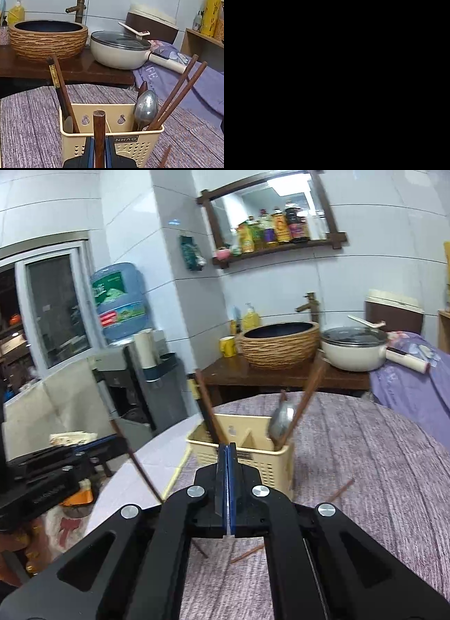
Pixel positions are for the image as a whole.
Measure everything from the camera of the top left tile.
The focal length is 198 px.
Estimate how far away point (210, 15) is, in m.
1.046
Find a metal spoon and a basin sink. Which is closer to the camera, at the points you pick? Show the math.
Metal spoon: pixel (145, 108), depth: about 28.8 cm
Basin sink: pixel (48, 38), depth: about 75.1 cm
Comparison: 28.8 < 75.1
Closer to the camera: metal spoon
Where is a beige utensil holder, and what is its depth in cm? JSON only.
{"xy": [127, 145], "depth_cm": 26.3}
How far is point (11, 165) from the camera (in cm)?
34.4
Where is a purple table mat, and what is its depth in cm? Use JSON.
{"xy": [36, 132], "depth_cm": 44.6}
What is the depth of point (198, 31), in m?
1.175
